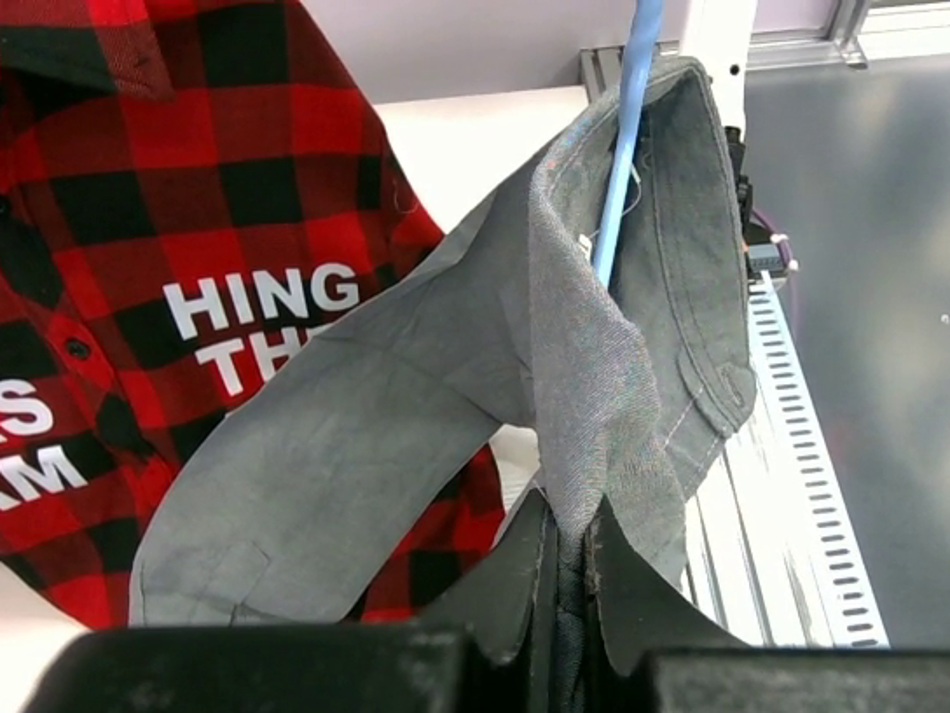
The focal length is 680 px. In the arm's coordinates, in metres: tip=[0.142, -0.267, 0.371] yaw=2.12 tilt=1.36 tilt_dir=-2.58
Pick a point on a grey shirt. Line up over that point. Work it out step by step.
Grey shirt: at (589, 367)
Going straight down, the gripper lands at: (567, 508)
Error right in the image ≈ 0.005 m
Error up in the image ≈ 0.017 m
Image right, in the arm's axes = (cos(yaw), sin(yaw)) = (cos(2.12), sin(2.12)) = (-0.522, 0.853)
Image up, in the arm's axes = (-sin(yaw), cos(yaw)) = (-0.853, -0.522)
Move = error right × image right + error up × image up = 0.005 × (-0.522, 0.853) + 0.017 × (-0.853, -0.522) = (-0.017, -0.005) m
New position = tip + move = (0.142, -0.267) + (-0.017, -0.005) = (0.125, -0.272) m
Length of the move = √((-0.017)² + (-0.005)²) = 0.018 m
Already lined up (within 0.02 m)? 0.018 < 0.02, so yes
